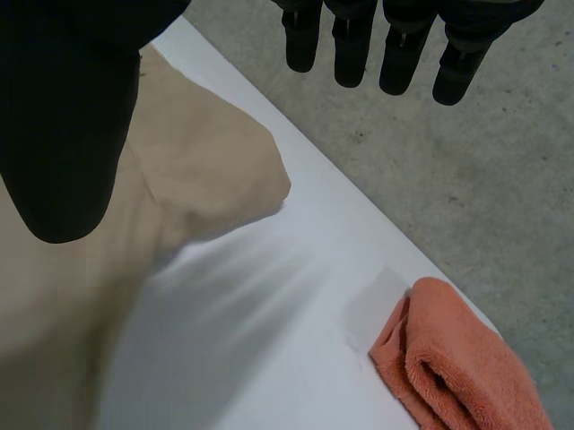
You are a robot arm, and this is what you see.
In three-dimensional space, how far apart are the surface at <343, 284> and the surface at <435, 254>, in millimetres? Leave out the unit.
340
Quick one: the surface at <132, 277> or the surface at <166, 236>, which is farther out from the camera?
surface at <166, 236>
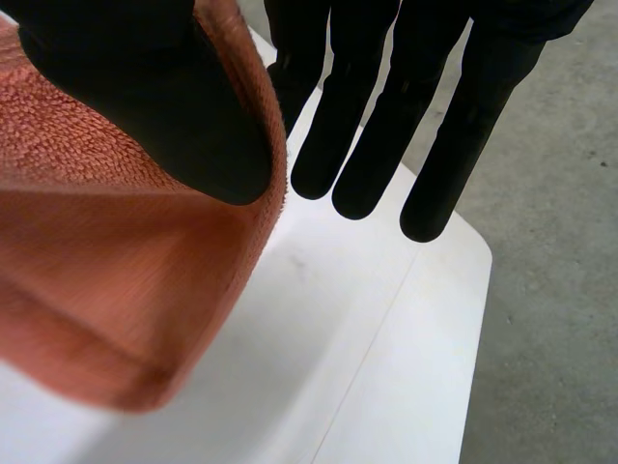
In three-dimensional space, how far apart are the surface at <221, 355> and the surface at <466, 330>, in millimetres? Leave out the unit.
331
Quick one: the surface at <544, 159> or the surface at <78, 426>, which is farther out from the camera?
surface at <544, 159>
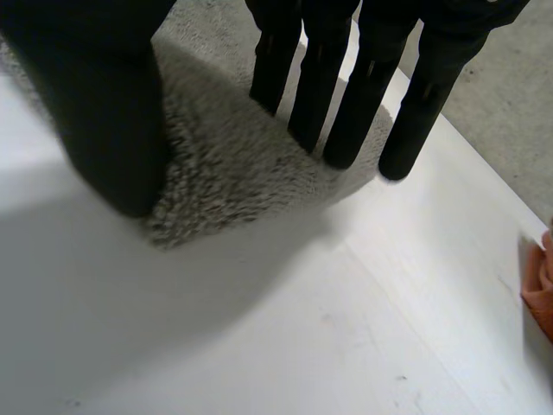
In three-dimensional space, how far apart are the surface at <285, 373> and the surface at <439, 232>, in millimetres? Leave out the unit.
203
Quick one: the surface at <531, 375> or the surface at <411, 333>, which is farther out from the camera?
surface at <531, 375>
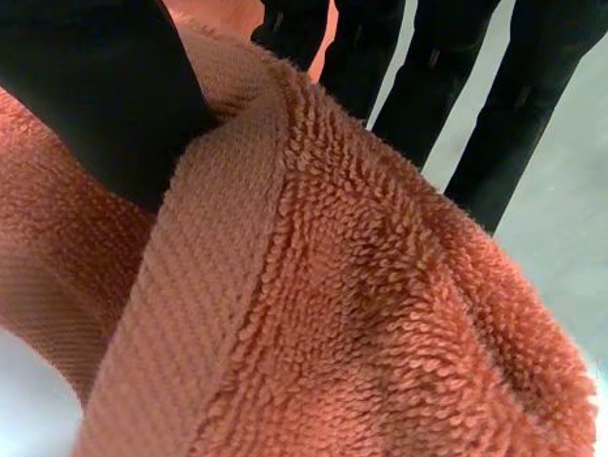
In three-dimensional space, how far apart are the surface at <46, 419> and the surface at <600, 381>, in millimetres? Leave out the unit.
539
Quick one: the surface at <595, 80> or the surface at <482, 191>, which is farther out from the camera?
surface at <595, 80>
